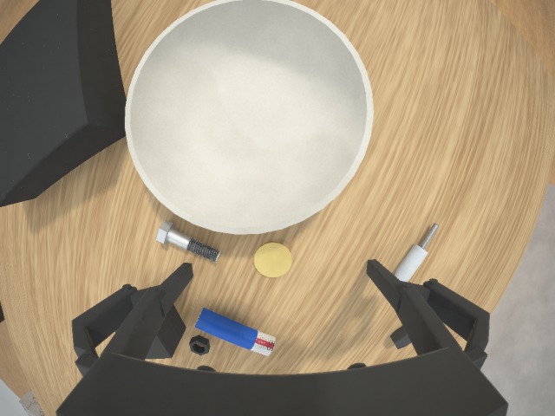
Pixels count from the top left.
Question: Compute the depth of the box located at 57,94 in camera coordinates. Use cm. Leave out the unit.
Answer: 7.5

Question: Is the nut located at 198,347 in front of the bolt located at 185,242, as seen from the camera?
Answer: No

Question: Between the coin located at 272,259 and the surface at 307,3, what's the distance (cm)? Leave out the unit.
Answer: 15.4

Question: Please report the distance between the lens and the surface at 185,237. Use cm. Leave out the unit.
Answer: 12.5

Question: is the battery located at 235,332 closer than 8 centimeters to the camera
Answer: No

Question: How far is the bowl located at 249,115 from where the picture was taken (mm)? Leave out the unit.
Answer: 118

